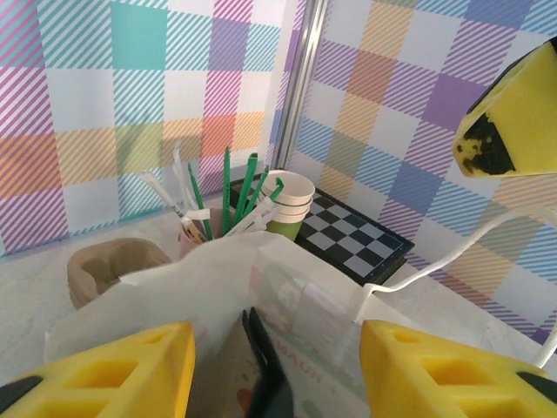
Input: How far away from the viewer does the checkerboard seen at x=357, y=245 sit?
Output: ~622 millimeters
Input: Find the distance between point x=377, y=195 and the camera.
Output: ~764 millimeters
Input: Relative to the camera, is point x=14, y=243 nearer than point x=407, y=290? (Y/N)
Output: Y
Input: Camera distance of point x=155, y=242?
Output: ~580 millimeters
Input: Camera-to-point x=74, y=65 range?
Output: ~461 millimeters
Input: Compute the depth of point x=41, y=36 in camera coordinates.
Output: ~420 millimeters
